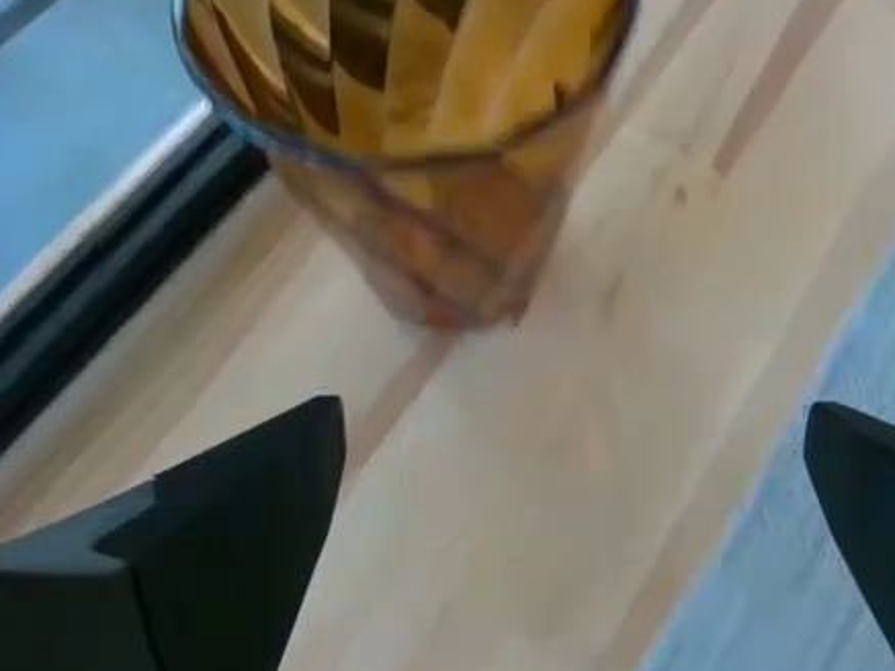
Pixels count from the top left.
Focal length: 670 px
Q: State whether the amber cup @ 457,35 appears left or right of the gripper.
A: left
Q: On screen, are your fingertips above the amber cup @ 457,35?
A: no
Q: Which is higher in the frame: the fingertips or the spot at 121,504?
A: the fingertips
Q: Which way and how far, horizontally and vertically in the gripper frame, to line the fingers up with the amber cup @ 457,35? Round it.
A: left: 3 cm and up: 7 cm
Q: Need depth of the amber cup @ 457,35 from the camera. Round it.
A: 18 cm
